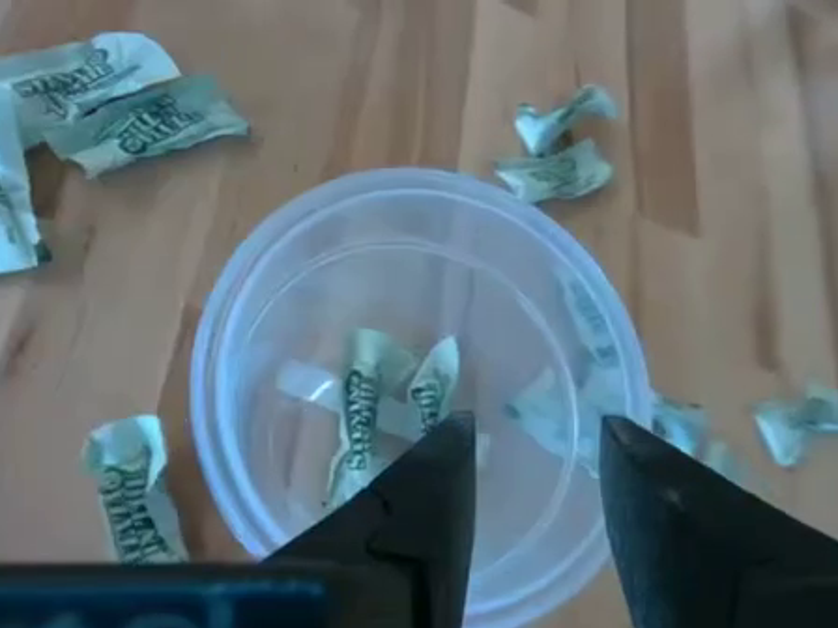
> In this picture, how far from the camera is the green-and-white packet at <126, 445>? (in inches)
about 7.0 in
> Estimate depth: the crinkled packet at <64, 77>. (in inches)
about 8.1 in
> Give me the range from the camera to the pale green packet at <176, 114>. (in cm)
about 21.7 cm
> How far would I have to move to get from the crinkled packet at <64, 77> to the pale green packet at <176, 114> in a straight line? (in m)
about 0.036 m
